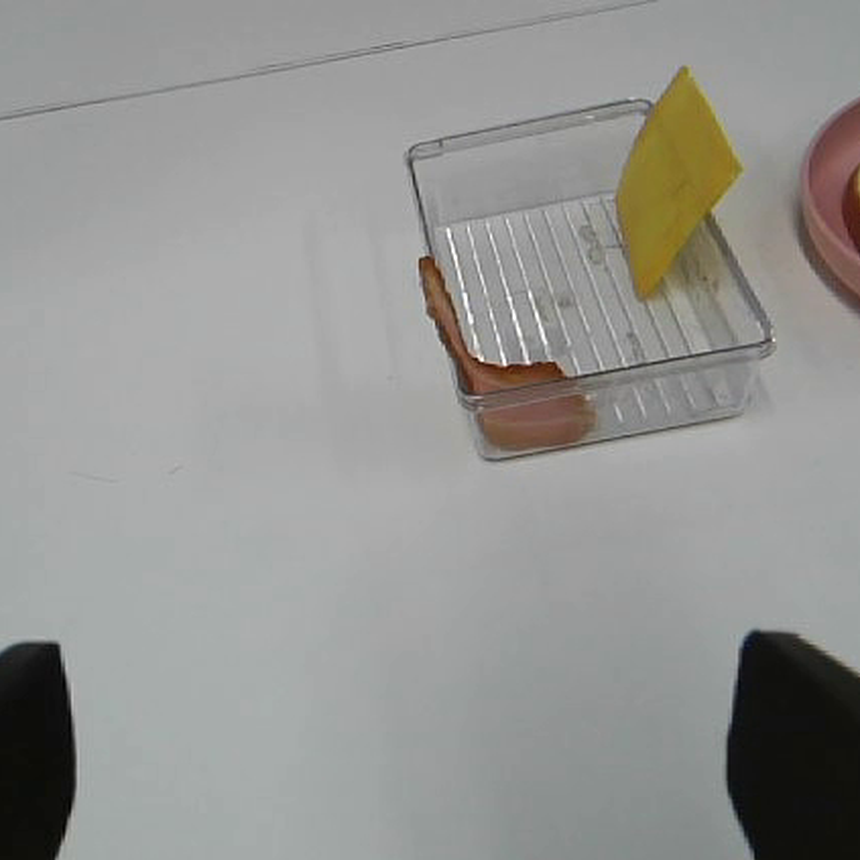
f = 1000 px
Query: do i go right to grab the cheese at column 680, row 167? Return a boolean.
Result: true
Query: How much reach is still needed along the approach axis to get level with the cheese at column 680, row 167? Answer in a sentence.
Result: Measured along the approach axis, the fingertips are short of the cheese at column 680, row 167 by 0.39 meters.
